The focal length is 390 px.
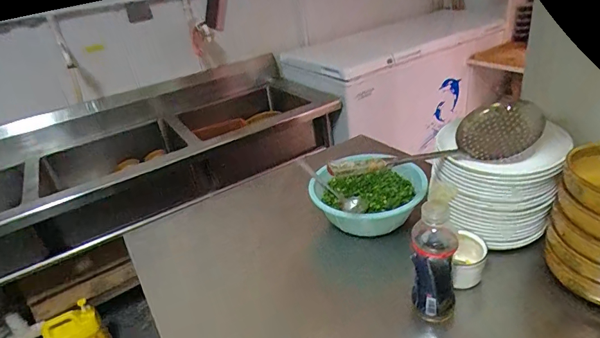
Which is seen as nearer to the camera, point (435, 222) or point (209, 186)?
point (435, 222)

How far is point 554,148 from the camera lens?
727 mm

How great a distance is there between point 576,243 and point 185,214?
87.4 centimetres

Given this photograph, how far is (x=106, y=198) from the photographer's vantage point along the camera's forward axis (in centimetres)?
134.4

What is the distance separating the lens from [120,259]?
1.557 metres

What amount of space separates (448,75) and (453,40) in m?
0.167

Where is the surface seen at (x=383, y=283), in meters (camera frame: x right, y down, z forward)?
(0.189, 0.258, 0.873)

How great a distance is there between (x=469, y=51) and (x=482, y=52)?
0.073 meters

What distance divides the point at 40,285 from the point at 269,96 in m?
1.359

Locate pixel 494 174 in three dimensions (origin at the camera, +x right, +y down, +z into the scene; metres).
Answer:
(0.351, 0.010, 0.698)

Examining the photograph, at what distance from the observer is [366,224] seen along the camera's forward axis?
0.812m

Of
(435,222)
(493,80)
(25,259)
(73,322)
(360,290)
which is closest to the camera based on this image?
(435,222)

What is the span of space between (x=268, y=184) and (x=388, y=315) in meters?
0.501

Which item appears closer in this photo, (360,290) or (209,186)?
(360,290)

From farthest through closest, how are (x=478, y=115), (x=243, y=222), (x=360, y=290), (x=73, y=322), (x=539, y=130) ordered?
(x=73, y=322) > (x=243, y=222) > (x=360, y=290) > (x=478, y=115) > (x=539, y=130)

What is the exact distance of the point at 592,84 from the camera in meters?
0.805

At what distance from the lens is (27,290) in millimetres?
1496

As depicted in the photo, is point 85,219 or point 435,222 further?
point 85,219

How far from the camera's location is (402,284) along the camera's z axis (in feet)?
2.775

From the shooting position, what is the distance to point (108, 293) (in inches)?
65.06

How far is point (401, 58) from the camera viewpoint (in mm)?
1774

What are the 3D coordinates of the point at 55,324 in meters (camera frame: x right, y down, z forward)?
(-0.924, 0.586, 1.465)

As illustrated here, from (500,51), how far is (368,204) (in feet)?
5.094
